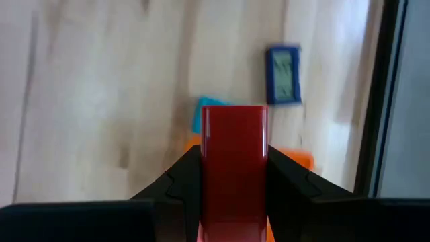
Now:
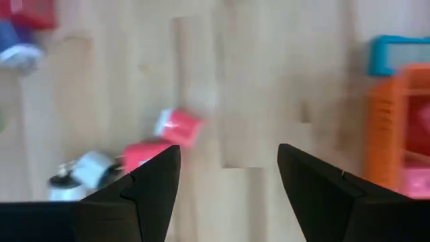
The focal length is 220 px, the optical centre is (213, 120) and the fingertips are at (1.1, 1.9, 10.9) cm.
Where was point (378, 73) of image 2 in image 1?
[196, 132]
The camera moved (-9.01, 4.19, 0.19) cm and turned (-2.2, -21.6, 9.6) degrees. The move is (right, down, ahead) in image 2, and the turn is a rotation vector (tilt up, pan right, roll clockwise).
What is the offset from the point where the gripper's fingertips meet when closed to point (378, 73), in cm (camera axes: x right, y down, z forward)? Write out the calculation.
In image 1: (196, 132)
Lens distortion: small
With the camera's turn undone = (196, 132) rotated by (2.2, 21.6, -9.6) degrees = (282, 119)
Parallax in x = 282 - 378 = -96 px
Pixels from centre = 282 - 213 = 69 px
Depth = (focal length * move right - pixels from centre * move ahead) / parallax = (220 * (-9.01) - 69 * 0.19) / (-96) = (-1982.2 - 13.11) / (-96) = -1995.31 / (-96) = 20.8 cm
Right of the camera ≈ 15.8 cm
Down from the camera ≈ -4.4 cm
Offset = (right, down, depth) - fingertips = (15.8, -4.4, 20.8) - (1.1, 1.9, 10.9) = (14.7, -6.3, 9.9) cm
Between the fingers? no
